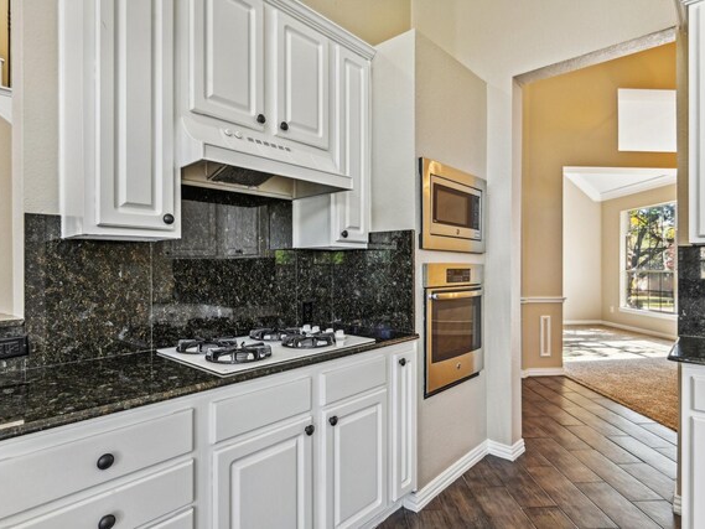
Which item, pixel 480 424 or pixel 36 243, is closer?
pixel 36 243

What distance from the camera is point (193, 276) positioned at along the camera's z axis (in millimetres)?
2068

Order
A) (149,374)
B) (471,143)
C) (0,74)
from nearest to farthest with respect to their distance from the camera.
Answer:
1. (149,374)
2. (0,74)
3. (471,143)

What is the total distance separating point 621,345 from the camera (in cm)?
699

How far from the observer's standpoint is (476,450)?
284 centimetres

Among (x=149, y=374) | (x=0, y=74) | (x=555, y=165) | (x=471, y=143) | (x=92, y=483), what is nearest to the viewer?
(x=92, y=483)

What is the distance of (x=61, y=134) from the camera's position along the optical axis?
1.48 m

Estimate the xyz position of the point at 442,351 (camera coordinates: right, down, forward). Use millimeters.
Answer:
(519, 497, 2489)

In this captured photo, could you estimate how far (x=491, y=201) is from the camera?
293 cm

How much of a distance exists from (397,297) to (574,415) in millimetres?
2442

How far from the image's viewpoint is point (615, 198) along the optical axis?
899 centimetres

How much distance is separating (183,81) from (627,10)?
93.0 inches

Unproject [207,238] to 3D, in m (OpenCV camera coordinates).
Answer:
(-0.70, -0.13, 2.13)

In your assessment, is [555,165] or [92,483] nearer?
[92,483]

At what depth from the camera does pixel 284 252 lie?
8.21 ft

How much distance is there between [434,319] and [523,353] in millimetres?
3182

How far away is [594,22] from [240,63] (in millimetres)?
2049

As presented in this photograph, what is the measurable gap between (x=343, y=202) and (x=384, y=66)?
0.81 m

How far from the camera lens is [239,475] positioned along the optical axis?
4.86 ft

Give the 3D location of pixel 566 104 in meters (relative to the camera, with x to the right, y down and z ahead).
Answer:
(2.68, -2.00, 5.40)

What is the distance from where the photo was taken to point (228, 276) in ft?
7.31

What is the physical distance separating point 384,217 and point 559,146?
3.92 meters

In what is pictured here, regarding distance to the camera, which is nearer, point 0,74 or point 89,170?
point 89,170
